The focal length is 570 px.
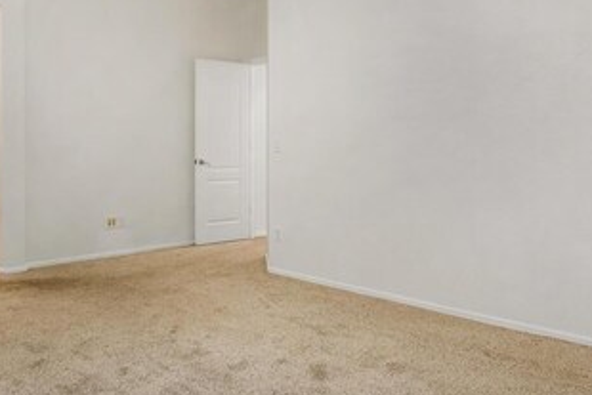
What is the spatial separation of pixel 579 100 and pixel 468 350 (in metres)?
1.57

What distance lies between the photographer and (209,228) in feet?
21.2

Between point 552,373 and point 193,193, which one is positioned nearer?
point 552,373

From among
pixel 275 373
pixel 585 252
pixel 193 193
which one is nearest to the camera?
pixel 275 373

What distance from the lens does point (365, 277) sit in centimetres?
464

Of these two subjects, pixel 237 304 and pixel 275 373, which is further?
pixel 237 304

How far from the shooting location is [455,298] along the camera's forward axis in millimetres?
4201

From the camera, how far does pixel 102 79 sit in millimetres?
5423

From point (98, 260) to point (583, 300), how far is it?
3.92 meters

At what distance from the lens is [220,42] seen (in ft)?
21.6

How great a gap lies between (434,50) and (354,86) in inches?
26.8

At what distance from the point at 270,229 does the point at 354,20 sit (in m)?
1.98

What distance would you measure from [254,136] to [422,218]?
320 cm

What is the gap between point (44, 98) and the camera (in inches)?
195

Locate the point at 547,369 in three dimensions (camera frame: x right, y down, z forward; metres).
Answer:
(1.24, 0.86, 3.30)

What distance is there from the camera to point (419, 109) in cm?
425

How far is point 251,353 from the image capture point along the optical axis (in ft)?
10.6

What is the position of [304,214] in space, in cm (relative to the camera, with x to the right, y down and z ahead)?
(4, 13, 498)

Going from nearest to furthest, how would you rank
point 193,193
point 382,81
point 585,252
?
point 585,252 < point 382,81 < point 193,193

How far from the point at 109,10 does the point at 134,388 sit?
4090 millimetres

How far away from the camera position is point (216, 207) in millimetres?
6544

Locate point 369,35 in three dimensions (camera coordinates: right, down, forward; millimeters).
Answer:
(543, -1256, 4456)

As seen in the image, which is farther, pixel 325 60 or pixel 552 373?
pixel 325 60
